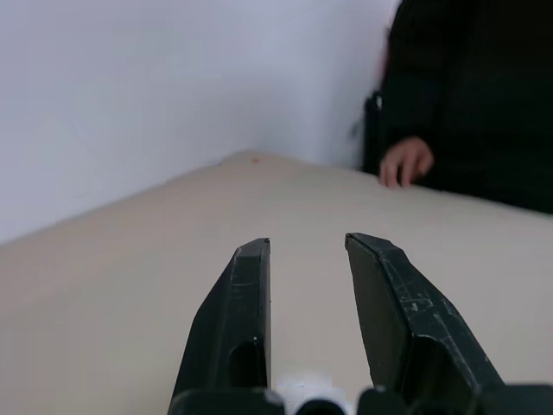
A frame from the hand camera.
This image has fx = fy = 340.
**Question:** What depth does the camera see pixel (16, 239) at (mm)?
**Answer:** 467 mm

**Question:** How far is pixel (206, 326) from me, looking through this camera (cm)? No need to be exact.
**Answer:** 6 cm

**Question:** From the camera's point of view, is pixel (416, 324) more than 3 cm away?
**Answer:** Yes

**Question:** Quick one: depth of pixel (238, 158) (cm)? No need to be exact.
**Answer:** 74 cm

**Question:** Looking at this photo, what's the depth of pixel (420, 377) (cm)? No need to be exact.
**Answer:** 6 cm

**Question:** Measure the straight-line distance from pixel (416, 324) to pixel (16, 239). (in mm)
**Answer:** 562 mm

